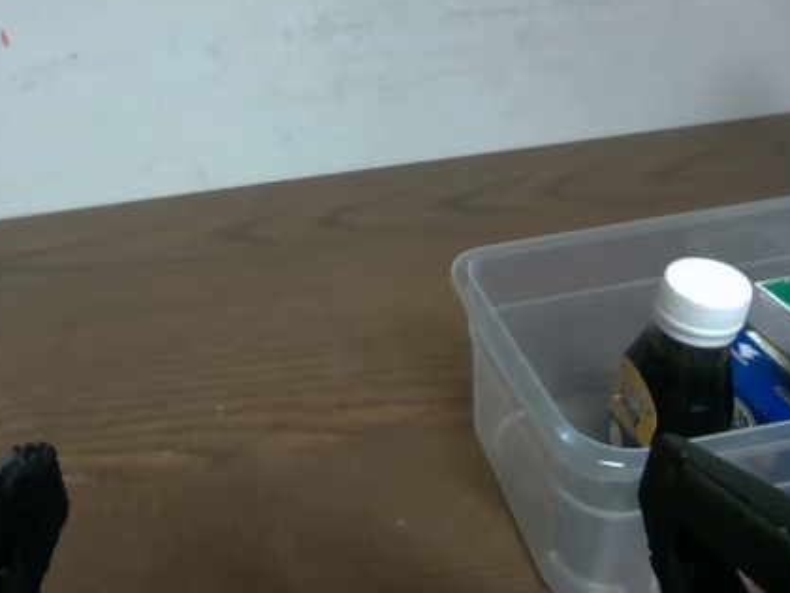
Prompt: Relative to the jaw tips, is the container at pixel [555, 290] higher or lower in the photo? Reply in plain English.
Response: In the photo, the container at pixel [555, 290] appears higher than the jaw tips.

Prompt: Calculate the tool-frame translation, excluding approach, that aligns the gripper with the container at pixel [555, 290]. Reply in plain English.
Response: Move the gripper 10.6 centimetres right and 7.4 centimetres down.

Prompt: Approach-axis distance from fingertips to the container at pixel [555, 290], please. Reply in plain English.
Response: That'd be 18.9 centimetres.

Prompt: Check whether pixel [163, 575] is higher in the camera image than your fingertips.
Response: No.

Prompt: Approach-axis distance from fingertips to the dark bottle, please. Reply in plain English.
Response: That'd be 11.2 centimetres.

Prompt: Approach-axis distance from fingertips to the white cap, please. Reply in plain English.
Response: That'd be 11.3 centimetres.

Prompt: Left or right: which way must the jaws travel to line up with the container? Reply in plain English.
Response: Right, I think.

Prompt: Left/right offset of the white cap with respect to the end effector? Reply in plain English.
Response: 12.8 centimetres right or so.

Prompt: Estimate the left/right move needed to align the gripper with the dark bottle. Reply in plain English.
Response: That's 12.7 centimetres right.

